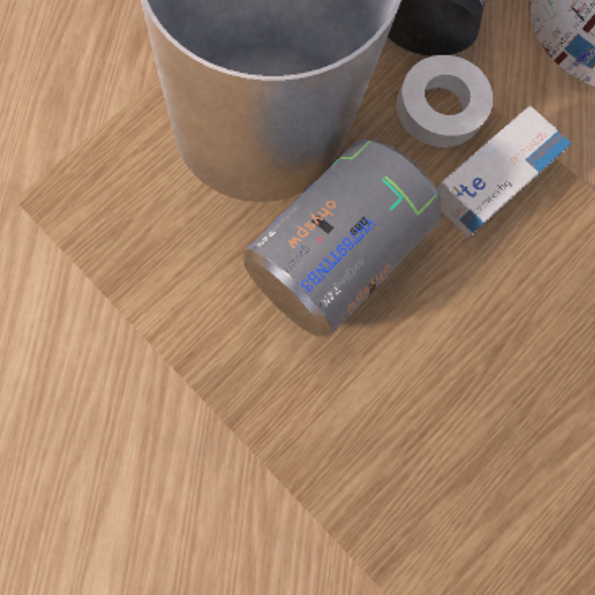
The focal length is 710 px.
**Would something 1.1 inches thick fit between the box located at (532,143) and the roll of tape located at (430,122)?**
nope

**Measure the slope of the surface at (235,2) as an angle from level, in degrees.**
88°

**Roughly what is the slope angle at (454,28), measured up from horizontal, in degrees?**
90°

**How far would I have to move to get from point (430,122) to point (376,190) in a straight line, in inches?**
4.1 inches

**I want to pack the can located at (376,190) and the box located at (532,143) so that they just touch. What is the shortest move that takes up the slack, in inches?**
0.8 inches

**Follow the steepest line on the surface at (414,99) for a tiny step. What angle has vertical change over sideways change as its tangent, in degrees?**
1°

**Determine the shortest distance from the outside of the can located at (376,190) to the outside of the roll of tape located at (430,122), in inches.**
1.9 inches

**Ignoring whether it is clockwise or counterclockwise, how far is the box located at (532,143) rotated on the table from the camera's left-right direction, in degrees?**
42°

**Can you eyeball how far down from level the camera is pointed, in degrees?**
76°

